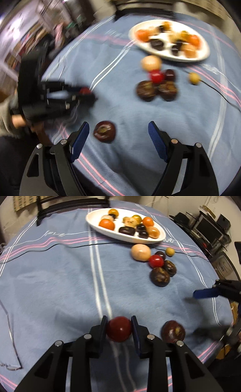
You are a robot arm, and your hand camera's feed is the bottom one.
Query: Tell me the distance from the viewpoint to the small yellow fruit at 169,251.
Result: I'd estimate 23.3 centimeters.
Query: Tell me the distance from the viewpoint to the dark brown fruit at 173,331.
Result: I'd estimate 12.8 centimeters.
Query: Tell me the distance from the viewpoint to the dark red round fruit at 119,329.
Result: I'd estimate 10.1 centimeters.
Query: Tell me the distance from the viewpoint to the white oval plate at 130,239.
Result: I'd estimate 19.6 centimeters.
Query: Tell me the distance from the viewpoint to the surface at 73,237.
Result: I'd estimate 20.8 centimeters.
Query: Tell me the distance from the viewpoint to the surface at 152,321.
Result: I'd estimate 14.7 centimeters.
